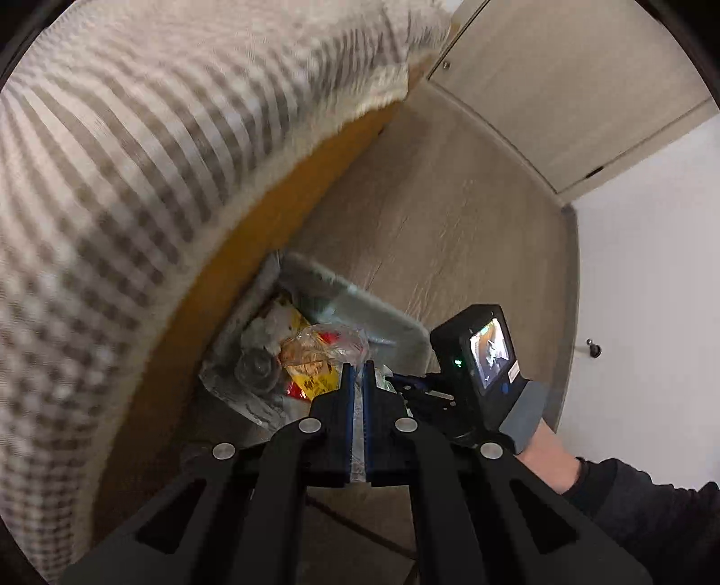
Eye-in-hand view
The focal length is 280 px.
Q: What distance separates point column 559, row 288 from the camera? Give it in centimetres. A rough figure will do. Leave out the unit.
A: 86
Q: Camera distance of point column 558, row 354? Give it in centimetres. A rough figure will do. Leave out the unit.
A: 78
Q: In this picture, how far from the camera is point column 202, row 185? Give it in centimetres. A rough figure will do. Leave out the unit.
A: 11
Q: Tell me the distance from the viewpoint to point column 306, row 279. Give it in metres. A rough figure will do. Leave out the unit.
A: 0.39
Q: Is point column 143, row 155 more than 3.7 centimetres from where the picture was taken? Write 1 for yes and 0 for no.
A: 1
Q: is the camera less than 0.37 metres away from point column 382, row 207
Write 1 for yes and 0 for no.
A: 0
